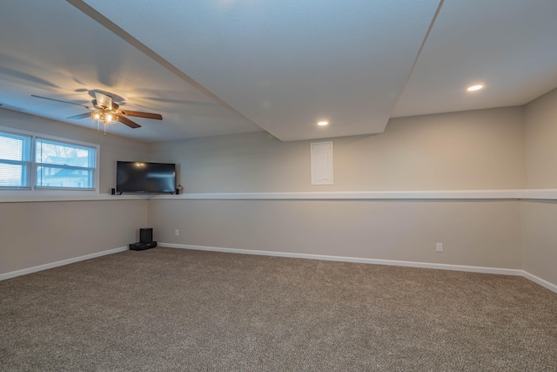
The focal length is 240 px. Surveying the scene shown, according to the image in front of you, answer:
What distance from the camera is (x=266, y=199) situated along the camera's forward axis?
453 centimetres

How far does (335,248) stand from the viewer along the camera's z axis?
13.4 feet

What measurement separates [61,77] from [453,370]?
4259mm

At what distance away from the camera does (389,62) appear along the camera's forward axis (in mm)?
1779

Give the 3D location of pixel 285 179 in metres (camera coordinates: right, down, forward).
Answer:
(0.14, -0.12, 4.44)

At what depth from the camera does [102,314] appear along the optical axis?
7.56 ft

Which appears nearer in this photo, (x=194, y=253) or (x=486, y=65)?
(x=486, y=65)

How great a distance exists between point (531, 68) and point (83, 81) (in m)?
4.58

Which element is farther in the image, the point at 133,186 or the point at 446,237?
the point at 133,186

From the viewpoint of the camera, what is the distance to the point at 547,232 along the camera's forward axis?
282cm

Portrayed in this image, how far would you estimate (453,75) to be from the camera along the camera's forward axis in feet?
7.91

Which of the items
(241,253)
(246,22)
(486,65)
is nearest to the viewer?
(246,22)

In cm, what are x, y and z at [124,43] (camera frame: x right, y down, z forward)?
(-125, -115, 190)

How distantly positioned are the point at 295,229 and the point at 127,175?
11.8 feet

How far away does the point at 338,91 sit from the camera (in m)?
2.29

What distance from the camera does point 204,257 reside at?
4363 mm

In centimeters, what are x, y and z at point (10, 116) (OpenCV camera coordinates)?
(-391, -102, 343)

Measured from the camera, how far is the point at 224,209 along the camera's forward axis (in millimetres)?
4824

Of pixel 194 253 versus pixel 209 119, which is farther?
pixel 194 253

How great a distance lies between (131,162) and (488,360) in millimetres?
5789

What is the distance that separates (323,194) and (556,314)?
287cm

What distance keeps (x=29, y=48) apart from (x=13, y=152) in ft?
8.15

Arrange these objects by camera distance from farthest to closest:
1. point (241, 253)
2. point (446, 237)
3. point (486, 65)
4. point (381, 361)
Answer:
point (241, 253) → point (446, 237) → point (486, 65) → point (381, 361)
